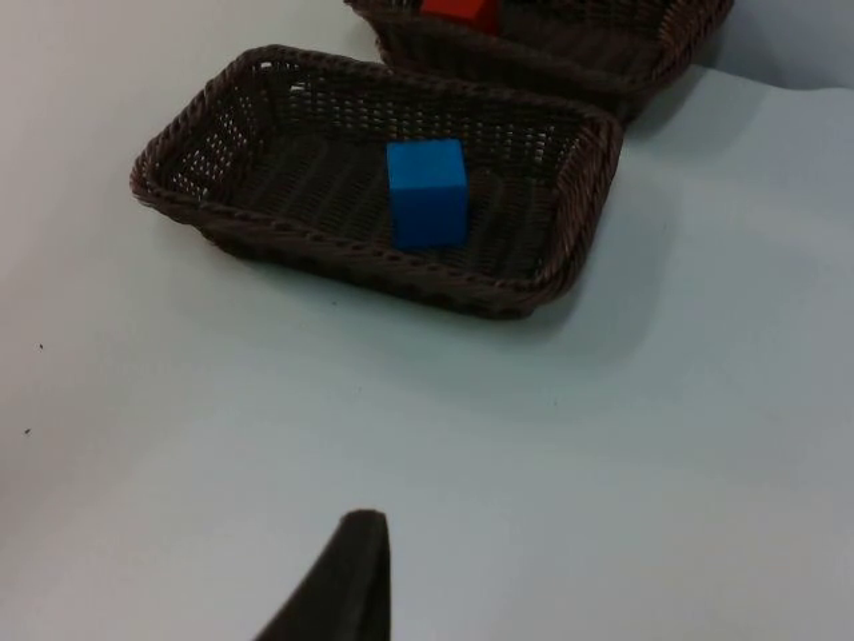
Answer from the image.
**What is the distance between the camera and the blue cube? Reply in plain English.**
That's 0.511 metres.

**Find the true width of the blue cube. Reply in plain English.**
About 0.049 metres, judging by the image.

